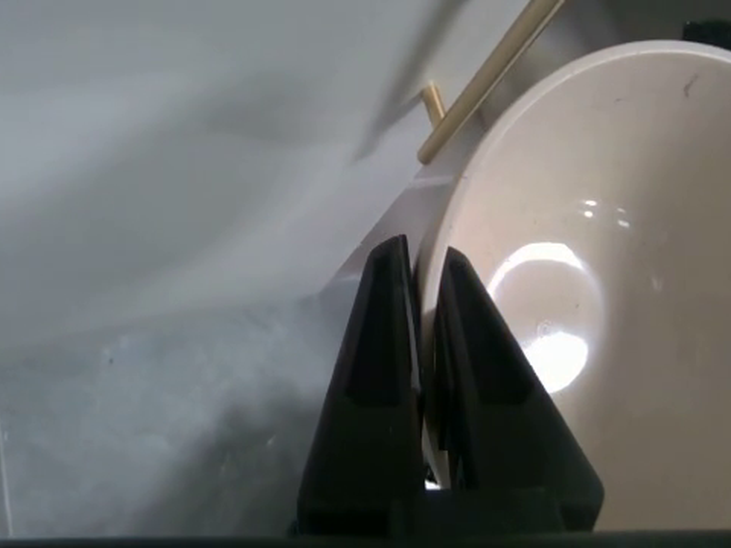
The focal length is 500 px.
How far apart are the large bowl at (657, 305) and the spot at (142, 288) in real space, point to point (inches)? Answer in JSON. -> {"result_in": 16.0}
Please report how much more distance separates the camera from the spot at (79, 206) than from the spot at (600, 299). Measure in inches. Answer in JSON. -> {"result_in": 3.7}
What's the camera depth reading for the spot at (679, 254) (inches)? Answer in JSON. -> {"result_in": 6.4}
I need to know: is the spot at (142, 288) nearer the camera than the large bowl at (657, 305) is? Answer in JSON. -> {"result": false}
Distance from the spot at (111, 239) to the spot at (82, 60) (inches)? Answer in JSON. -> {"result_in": 6.8}
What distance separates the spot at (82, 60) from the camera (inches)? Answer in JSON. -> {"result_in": 6.6}
